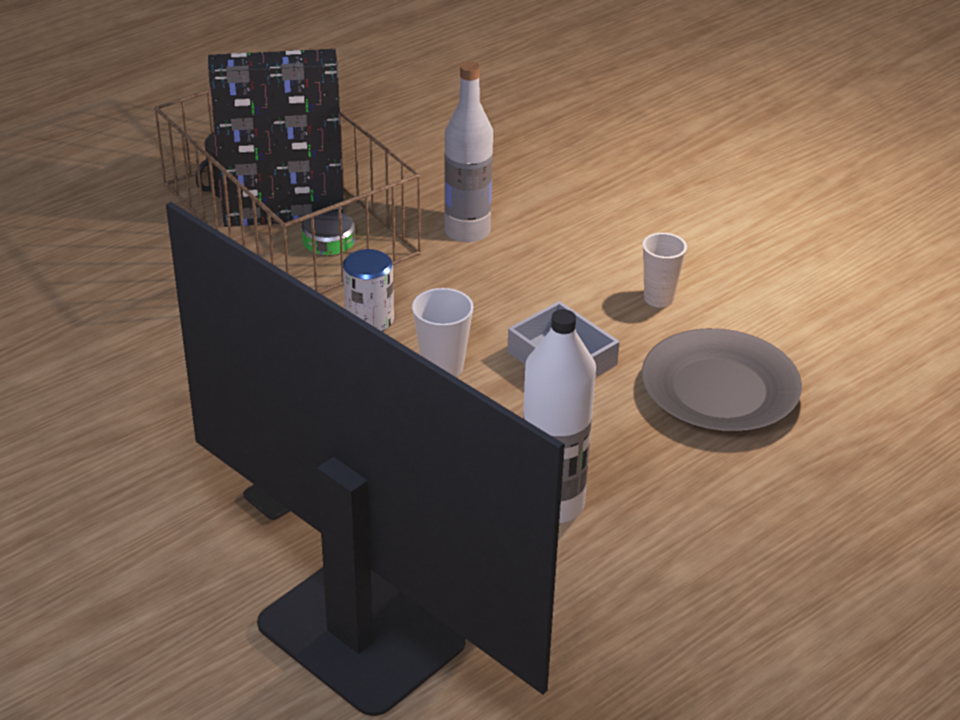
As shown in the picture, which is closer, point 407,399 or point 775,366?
point 407,399

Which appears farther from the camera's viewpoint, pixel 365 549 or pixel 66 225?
pixel 66 225

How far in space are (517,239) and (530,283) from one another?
121mm

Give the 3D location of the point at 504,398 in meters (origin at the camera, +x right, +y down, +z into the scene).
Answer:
(0.035, 0.055, 2.317)

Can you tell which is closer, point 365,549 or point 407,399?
point 407,399

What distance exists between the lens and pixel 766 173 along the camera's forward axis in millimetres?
2793

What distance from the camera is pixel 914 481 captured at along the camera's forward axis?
2.198 m

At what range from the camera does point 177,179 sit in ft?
8.971

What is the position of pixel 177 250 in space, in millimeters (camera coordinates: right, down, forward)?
(-345, -125, 1835)

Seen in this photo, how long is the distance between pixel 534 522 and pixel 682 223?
1.182 metres

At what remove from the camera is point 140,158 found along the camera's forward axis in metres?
2.794

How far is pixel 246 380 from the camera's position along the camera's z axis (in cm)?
186.5

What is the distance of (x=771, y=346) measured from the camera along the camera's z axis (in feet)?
7.822

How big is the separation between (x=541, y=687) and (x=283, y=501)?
413mm

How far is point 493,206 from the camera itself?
269.9cm

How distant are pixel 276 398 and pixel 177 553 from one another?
1.140 ft

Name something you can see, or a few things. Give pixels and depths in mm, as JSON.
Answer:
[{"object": "cup", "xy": [443, 327], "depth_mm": 2268}, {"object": "monitor", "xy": [371, 478], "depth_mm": 1770}]

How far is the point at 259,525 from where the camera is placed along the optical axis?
2.110 metres
